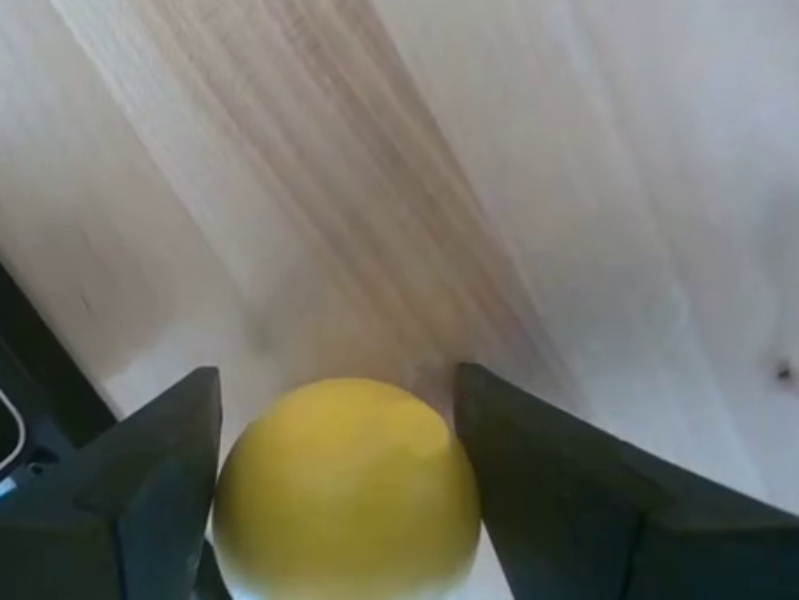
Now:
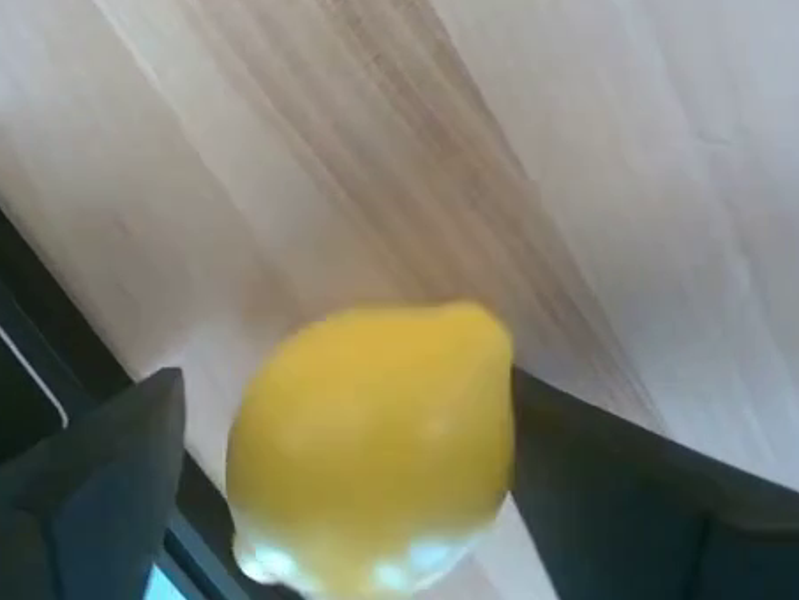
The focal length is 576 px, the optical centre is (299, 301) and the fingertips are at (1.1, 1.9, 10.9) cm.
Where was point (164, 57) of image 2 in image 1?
[127, 71]
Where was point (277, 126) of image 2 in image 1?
[242, 151]
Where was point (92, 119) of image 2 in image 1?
[55, 130]
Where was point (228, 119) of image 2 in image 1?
[193, 141]
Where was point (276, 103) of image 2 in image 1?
[241, 128]
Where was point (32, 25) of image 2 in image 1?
out of view
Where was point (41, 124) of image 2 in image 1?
[4, 132]
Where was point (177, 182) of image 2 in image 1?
[142, 201]
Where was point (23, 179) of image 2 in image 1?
out of view
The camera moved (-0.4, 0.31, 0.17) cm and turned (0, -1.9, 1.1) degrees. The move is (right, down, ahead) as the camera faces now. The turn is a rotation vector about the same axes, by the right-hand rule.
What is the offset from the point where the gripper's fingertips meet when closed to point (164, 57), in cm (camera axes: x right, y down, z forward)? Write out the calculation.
In image 1: (127, 71)
Lens distortion: small
Without the rotation = (127, 71) rotated by (0, 1.9, -1.1) degrees = (143, 76)
Disparity in x = 143 - 164 = -21 px
Pixels from centre = 143 - 299 = -156 px
Depth = (focal length * move right - pixels from centre * move ahead) / disparity = (576 * (-0.4) - (-156) * 0.17) / (-21) = (-230.4 - (-26.52)) / (-21) = -203.88 / (-21) = 9.7 cm
Right of the camera = (x - centre x) * depth / focal length = (164 - 299) * 9.7 / 576 = -2.3 cm
Down from the camera = (y - centre y) * depth / focal length = (57 - 301) * 9.7 / 576 = -4.1 cm
From the fingertips = (right, down, depth) - fingertips = (-2.3, -4.1, 9.7) - (1.1, 1.9, 10.9) = (-3.4, -6.0, -1.2) cm
Between the fingers? no
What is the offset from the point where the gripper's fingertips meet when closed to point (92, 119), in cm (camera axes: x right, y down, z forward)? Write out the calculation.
In image 1: (55, 130)
Lens distortion: small
Without the rotation = (55, 130) rotated by (0, 1.9, -1.1) degrees = (74, 137)
Disparity in x = 74 - 92 = -18 px
Pixels from centre = 74 - 299 = -225 px
Depth = (focal length * move right - pixels from centre * move ahead) / disparity = (576 * (-0.4) - (-225) * 0.17) / (-18) = (-230.4 - (-38.25)) / (-18) = -192.15 / (-18) = 10.7 cm
Right of the camera = (x - centre x) * depth / focal length = (92 - 299) * 10.7 / 576 = -3.8 cm
Down from the camera = (y - centre y) * depth / focal length = (119 - 301) * 10.7 / 576 = -3.4 cm
From the fingertips = (right, down, depth) - fingertips = (-3.8, -3.4, 10.7) - (1.1, 1.9, 10.9) = (-4.9, -5.3, -0.2) cm
Between the fingers? no
